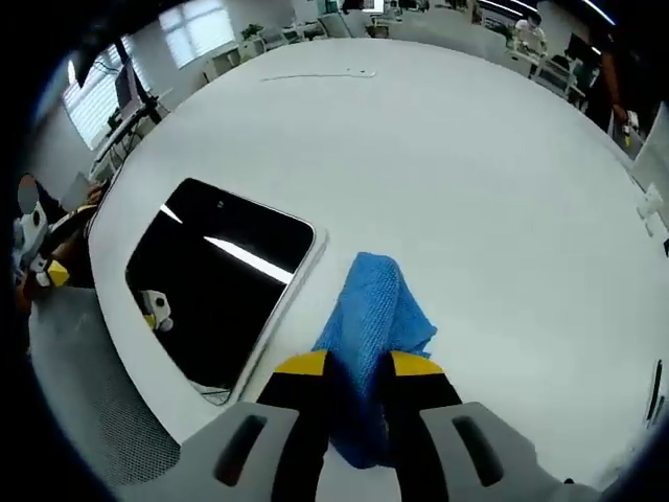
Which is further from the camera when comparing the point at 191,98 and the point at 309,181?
the point at 191,98

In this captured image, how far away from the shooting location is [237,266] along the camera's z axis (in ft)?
0.507

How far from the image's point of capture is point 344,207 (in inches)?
6.92

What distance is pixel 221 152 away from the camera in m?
0.247

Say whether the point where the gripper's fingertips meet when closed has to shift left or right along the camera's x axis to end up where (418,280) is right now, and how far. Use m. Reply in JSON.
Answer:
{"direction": "right", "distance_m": 0.037}

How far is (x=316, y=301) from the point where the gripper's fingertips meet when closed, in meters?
0.042

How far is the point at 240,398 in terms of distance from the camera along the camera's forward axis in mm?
112

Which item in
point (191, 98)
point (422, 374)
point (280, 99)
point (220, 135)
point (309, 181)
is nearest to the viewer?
point (422, 374)

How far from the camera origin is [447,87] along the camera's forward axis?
298mm

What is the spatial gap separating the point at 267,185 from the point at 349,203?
8.7 cm

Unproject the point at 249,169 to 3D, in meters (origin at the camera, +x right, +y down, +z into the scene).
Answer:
(-0.109, -0.094, 0.215)

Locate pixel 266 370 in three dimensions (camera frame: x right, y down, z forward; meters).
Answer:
(-0.053, 0.076, 0.123)

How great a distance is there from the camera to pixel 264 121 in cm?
26.9

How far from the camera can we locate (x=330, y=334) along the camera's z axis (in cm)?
10.9

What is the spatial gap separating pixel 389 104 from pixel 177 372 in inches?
15.80

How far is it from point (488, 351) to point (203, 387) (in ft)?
0.665

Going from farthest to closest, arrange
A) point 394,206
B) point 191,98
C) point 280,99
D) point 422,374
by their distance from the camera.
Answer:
point 191,98
point 280,99
point 394,206
point 422,374

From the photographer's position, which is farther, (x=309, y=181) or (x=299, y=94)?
(x=299, y=94)

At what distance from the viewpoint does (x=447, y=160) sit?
7.69 inches

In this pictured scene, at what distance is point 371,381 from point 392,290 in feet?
0.147

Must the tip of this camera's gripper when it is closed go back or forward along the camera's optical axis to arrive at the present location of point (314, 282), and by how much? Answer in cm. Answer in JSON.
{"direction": "forward", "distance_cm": 2.1}

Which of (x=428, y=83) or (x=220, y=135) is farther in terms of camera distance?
(x=428, y=83)

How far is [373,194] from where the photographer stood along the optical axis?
18.0 cm

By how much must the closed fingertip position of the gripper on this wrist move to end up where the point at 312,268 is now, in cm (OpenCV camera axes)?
(-3.6, -4.5, 2.5)

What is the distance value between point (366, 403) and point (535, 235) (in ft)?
0.650

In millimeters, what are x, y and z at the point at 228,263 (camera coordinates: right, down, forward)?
(-94, 7, 157)

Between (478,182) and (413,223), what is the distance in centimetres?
9.1
